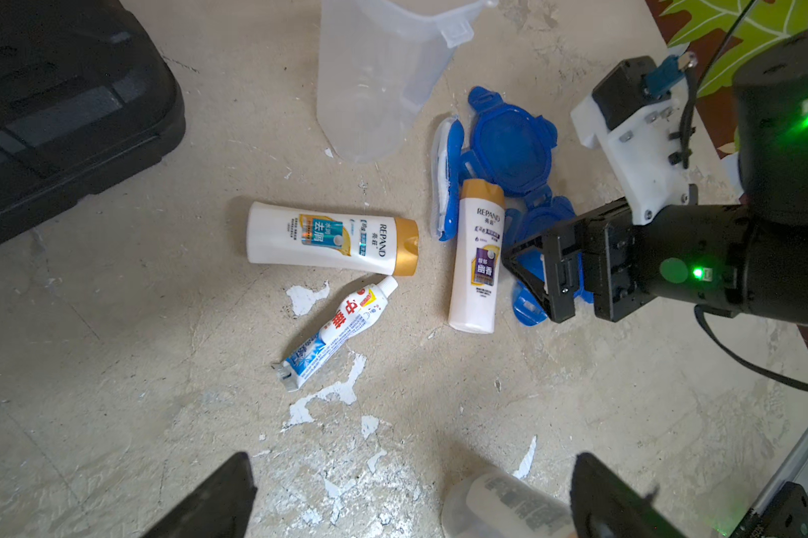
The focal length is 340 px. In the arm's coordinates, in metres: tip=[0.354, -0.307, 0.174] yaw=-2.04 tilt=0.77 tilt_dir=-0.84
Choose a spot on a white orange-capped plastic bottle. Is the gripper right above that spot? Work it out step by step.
White orange-capped plastic bottle: pixel (330, 238)
Going straight down, the gripper lands at: (339, 410)
Error right in the image ≈ -0.015 m
Error up in the image ≈ 0.107 m
Image right, in the arm's axes = (cos(yaw), sin(yaw)) = (cos(-2.04), sin(-2.04)) = (-0.452, -0.892)
Image up, in the arm's axes = (-sin(yaw), cos(yaw)) = (0.892, -0.452)
Move = error right * image right + error up * image up = -0.015 * (-0.452, -0.892) + 0.107 * (0.892, -0.452) = (0.102, -0.035) m
Target = tip + move = (0.354, -0.307) + (0.102, -0.035) = (0.456, -0.342) m
Length of the move = sqrt(0.102^2 + (-0.035)^2) = 0.108 m
Lined up (within 0.02 m)? 0.108 >= 0.02, so no
